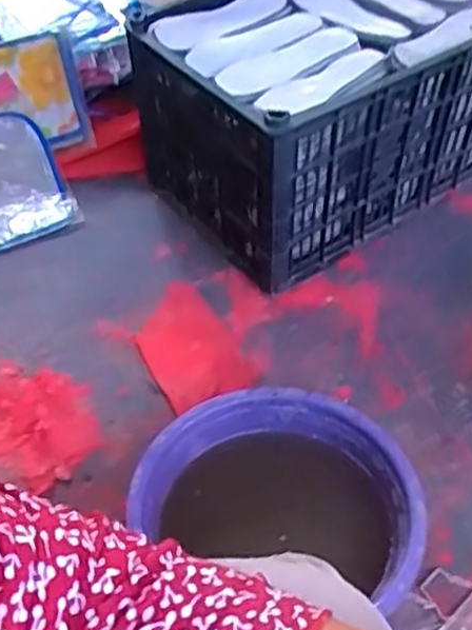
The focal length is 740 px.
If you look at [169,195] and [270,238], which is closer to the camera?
[270,238]

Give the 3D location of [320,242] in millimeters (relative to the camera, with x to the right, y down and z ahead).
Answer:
(124, -104, 1103)

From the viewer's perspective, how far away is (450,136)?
1.13 metres

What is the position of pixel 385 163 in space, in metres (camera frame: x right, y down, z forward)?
(0.210, -0.211, 1.071)

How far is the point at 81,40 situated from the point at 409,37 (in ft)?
1.82

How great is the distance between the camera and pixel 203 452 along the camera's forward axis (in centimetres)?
82.8

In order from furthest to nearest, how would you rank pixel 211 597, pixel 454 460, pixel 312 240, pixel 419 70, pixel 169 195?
pixel 169 195 > pixel 312 240 > pixel 419 70 > pixel 454 460 > pixel 211 597

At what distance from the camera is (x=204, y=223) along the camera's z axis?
118.4 cm

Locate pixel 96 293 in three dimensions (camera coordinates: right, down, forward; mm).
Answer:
(-207, -31, 1096)

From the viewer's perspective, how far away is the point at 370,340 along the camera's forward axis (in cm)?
101.8

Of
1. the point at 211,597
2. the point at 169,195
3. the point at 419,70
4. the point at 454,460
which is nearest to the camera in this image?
the point at 211,597

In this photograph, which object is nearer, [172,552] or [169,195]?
[172,552]

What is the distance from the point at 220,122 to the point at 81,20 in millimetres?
504

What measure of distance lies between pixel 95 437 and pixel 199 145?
440 millimetres

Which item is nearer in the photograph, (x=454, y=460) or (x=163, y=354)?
(x=454, y=460)

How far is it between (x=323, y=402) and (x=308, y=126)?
333 mm

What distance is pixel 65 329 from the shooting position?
1070mm

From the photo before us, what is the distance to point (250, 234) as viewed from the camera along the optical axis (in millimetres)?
1079

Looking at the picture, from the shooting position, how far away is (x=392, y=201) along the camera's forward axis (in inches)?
45.02

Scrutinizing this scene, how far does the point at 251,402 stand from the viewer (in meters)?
0.83

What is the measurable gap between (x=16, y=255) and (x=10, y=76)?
0.33 meters

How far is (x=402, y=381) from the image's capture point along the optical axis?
0.96 meters

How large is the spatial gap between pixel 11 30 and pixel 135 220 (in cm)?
57.0
